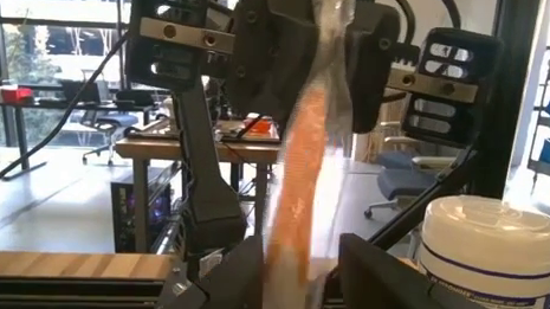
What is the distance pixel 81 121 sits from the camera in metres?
4.010

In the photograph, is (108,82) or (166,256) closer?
(166,256)

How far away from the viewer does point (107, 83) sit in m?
3.775

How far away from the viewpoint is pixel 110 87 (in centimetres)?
377.6

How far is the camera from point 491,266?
0.952ft

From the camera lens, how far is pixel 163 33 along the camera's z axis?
19.3cm

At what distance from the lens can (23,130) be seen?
3925 millimetres

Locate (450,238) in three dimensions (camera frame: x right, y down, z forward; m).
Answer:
(0.143, 0.069, 0.310)

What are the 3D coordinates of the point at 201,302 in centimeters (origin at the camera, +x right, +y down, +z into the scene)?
(-1.3, 2.6, 6.4)

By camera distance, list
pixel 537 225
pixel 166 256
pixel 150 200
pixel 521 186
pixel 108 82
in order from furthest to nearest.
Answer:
1. pixel 521 186
2. pixel 108 82
3. pixel 150 200
4. pixel 166 256
5. pixel 537 225

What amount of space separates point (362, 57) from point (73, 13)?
462.3 cm

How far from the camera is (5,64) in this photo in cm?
398.8

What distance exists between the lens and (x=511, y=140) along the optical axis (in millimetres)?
472

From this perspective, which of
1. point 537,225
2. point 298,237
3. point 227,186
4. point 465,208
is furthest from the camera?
point 227,186

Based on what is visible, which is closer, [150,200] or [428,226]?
[428,226]

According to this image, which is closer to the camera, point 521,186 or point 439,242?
point 439,242

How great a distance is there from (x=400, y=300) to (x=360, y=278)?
0.020 meters

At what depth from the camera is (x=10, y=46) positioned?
12.999 feet

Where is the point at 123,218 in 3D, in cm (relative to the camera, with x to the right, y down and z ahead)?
(-90.2, 38.1, 224.6)

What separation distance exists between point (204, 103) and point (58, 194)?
11.515 feet

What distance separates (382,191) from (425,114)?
238.6cm

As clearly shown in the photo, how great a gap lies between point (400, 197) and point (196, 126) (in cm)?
202.1

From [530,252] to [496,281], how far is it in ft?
0.108
